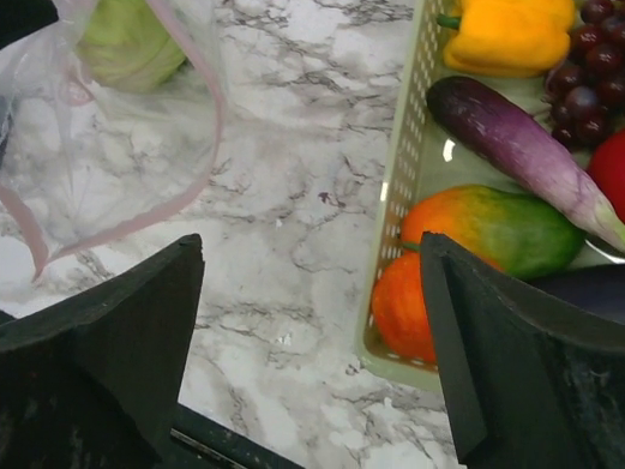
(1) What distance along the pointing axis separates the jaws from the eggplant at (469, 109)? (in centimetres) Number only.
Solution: 16.5
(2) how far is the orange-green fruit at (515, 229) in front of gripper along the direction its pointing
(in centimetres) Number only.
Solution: 8.7
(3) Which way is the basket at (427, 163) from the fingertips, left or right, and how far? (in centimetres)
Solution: right 8.3
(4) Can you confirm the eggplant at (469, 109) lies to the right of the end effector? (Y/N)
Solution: Y.
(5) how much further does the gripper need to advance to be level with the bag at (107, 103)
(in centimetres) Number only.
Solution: 29.5
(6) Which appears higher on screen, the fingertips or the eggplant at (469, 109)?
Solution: The eggplant at (469, 109).
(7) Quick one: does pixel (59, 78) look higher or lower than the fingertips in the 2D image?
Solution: Higher.
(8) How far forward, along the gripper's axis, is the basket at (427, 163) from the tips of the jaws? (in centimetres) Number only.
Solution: 17.1
